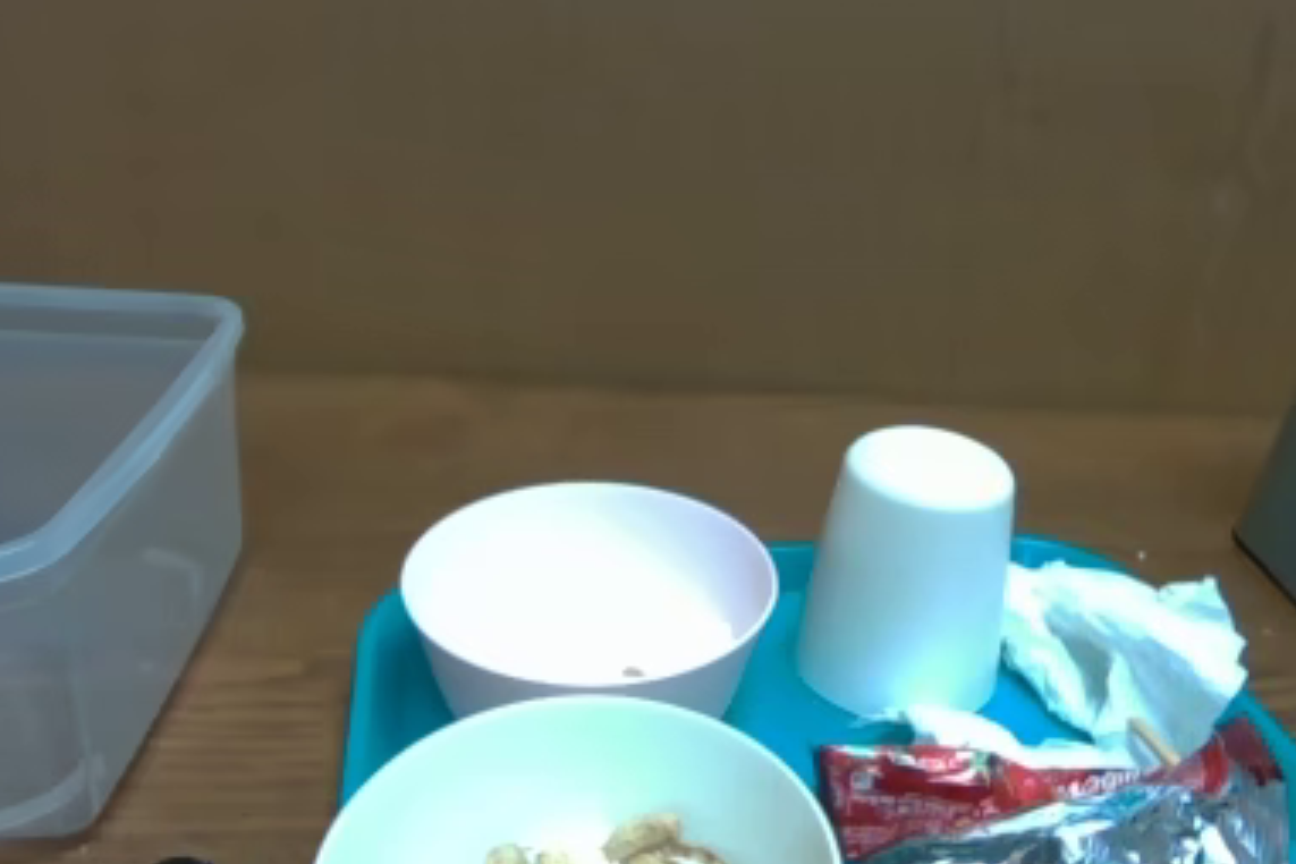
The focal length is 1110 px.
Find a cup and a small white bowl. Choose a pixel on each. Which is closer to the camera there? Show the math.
Cup: at (899, 641), depth ≈ 36.1 cm
Small white bowl: at (590, 590), depth ≈ 40.2 cm
Comparison: 36.1 < 40.2
Closer to the camera: cup
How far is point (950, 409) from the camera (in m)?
0.634
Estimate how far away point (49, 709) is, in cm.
28.0
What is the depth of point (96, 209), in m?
0.539
